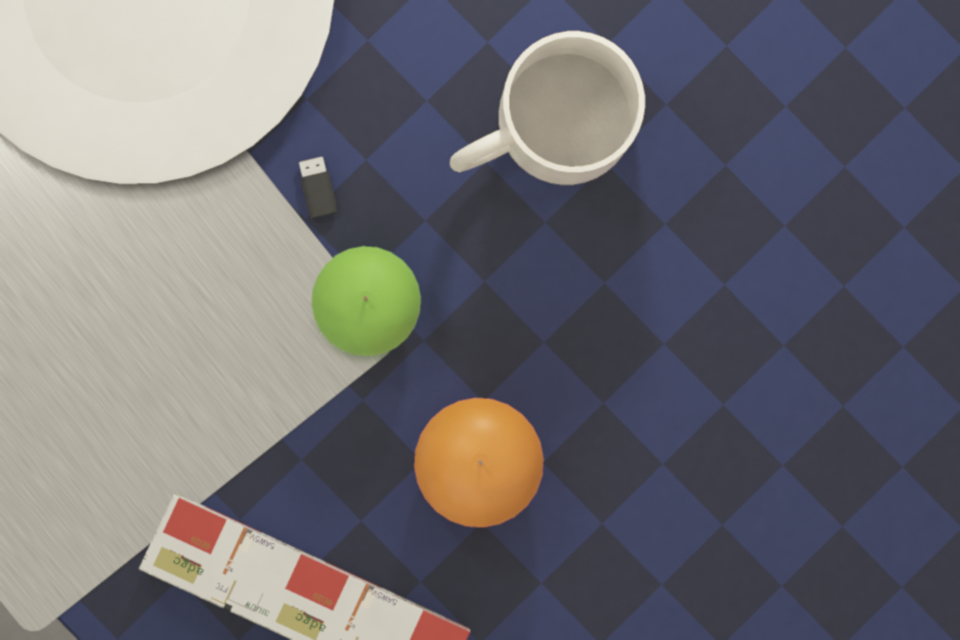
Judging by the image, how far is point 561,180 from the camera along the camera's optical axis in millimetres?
1924

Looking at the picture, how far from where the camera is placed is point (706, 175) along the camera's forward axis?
1.952 m

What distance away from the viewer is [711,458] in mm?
1945

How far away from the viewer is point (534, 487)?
6.212 feet

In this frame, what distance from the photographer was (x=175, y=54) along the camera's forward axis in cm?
194.1

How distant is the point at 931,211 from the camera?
1.954 meters

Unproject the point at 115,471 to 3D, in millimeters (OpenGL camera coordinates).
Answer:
(-213, -88, -1934)

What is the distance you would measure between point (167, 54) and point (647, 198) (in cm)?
29.4

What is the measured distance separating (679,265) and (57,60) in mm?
384

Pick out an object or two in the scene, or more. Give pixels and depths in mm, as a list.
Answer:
- box (280, 582): 1892 mm
- plug (317, 188): 1936 mm

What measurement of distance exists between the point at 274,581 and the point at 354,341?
144 millimetres

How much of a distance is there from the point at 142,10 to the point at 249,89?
0.079 metres

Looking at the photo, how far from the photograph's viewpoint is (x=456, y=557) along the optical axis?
6.359ft

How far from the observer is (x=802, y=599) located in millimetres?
1942

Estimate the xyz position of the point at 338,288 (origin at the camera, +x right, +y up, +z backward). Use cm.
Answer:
(-8.1, 1.8, -188.7)
